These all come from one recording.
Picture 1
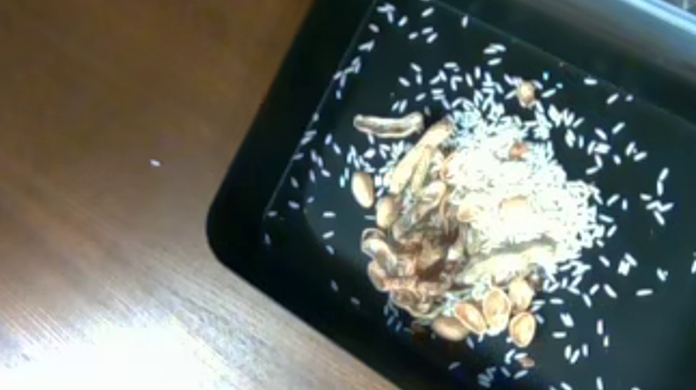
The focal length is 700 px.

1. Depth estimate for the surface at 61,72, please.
49.1 cm.
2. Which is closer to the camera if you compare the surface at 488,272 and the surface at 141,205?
The surface at 488,272.
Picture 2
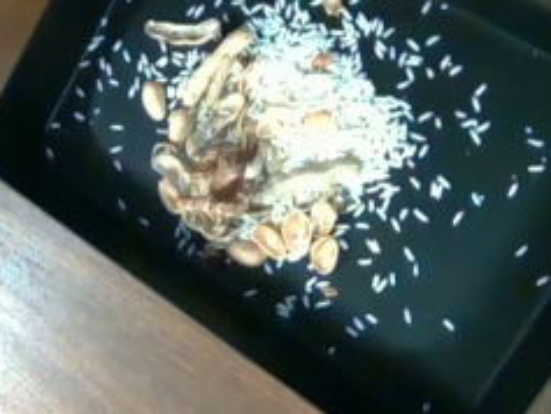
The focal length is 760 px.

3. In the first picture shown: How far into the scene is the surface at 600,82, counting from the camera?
34.0 cm.
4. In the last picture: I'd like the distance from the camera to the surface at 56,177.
39.4 cm.
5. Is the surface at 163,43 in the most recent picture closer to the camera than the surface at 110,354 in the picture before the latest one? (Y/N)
Y.
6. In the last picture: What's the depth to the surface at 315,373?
36.4 cm.
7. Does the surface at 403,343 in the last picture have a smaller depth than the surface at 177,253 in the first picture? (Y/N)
Y.
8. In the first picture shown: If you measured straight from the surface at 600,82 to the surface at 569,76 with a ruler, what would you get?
1.5 cm.
